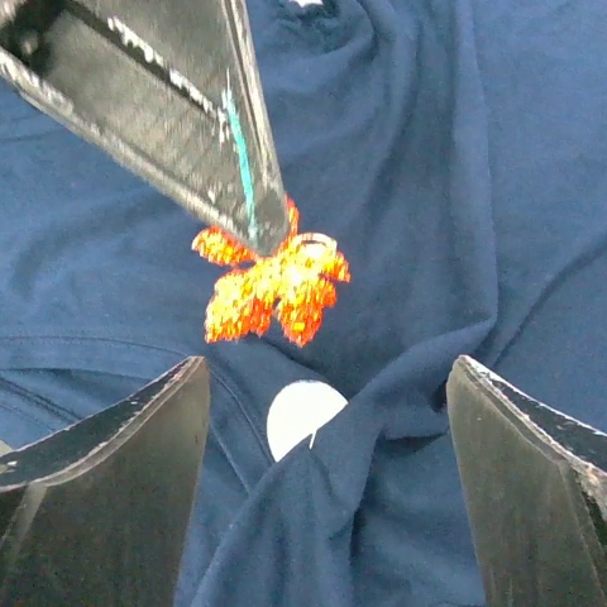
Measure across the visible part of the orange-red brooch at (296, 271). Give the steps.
Real span ~ 3.9 cm
Edge pixels: (215, 283), (347, 265)
Span in the image = sqrt((347 - 215)**2 + (283 - 265)**2) = 133 px
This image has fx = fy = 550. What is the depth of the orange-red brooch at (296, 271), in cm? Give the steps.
Depth = focal length * real span / span in the image = 550 * 3.9 / 133 = 16.1 cm
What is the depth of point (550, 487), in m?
0.078
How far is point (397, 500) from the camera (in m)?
0.232
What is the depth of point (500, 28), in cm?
33.6
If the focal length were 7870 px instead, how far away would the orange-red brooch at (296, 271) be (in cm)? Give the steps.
Depth = focal length * real span / span in the image = 7870 * 3.9 / 133 = 230.8 cm
